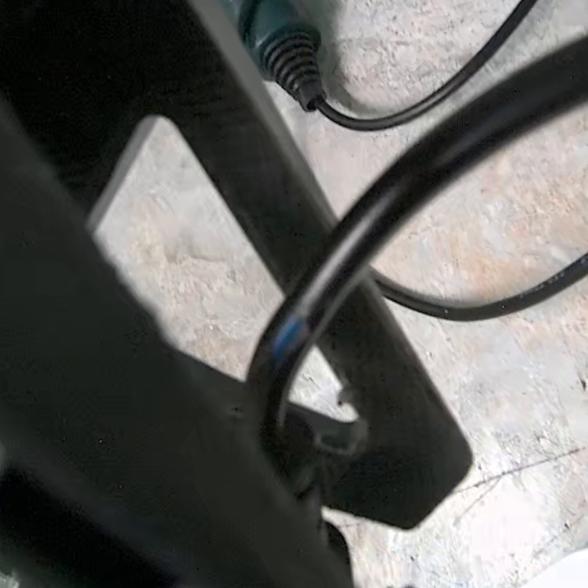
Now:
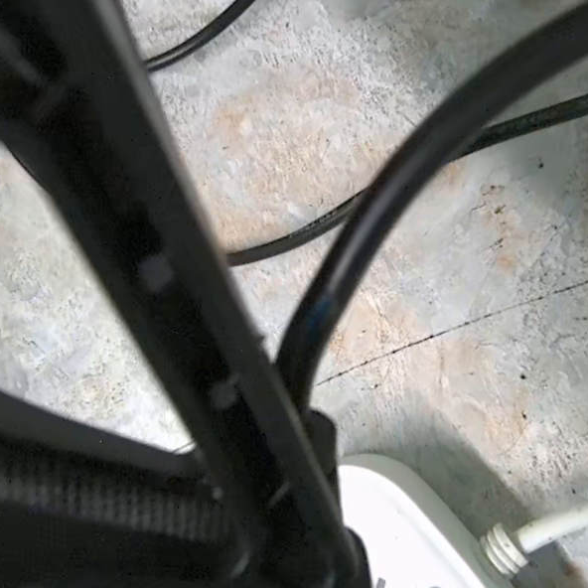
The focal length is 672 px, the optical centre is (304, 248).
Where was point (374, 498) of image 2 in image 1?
out of view
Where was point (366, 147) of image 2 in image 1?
out of view
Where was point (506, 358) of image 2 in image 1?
out of view
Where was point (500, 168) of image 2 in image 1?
out of view
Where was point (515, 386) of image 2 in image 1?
out of view
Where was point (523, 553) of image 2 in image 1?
out of view
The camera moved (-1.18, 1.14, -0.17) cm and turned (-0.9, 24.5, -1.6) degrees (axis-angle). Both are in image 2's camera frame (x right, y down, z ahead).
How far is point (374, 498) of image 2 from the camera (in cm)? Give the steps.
In image 1: out of view, so can't triangulate
Estimated depth ~ 17.8 cm
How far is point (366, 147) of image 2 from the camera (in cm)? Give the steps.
In image 1: out of view, so can't triangulate
Estimated depth ~ 22.4 cm
